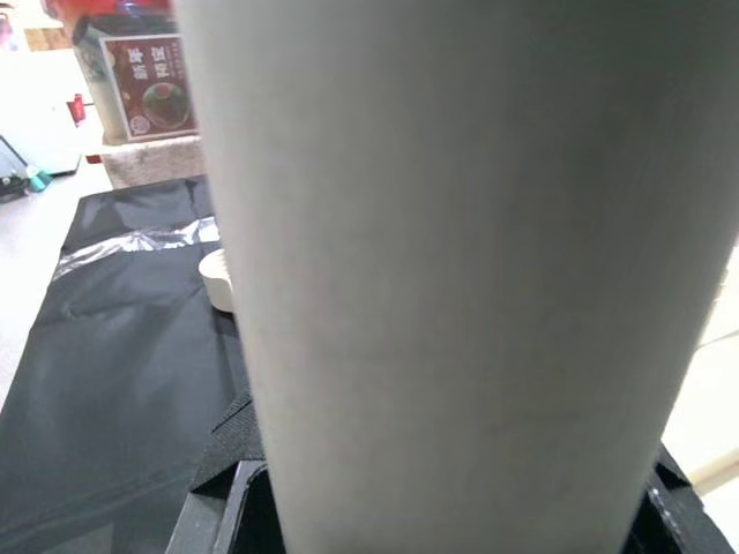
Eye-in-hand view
How far does the red-labelled box near (151, 81) lie from the point of view of this shot? I need it in inches. A rough figure will do.
=> In camera coordinates, the red-labelled box near (151, 81) has a depth of 34 inches.
Along the viewing direction, how far away is the point at (575, 439)? I need it in inches. A rough figure will do.
=> The point at (575, 439) has a depth from the camera of 2 inches.
How far into the scene is the point at (97, 431), counting from the camera? I need it in inches. A rough figure will do.
=> The image puts the point at (97, 431) at a depth of 10 inches.
How far away from the viewer does the point at (606, 372) sit? I need it in inches. A rough figure will do.
=> The z-distance from the camera to the point at (606, 372) is 2 inches.
What distance is the point at (237, 469) from the camera at? I need it in inches. A rough figure will do.
=> The camera sees the point at (237, 469) at a depth of 3 inches.
Compare the point at (137, 149) with the point at (152, 242): which one is closer to the camera?
=> Out of the point at (137, 149) and the point at (152, 242), closest to the camera is the point at (152, 242).
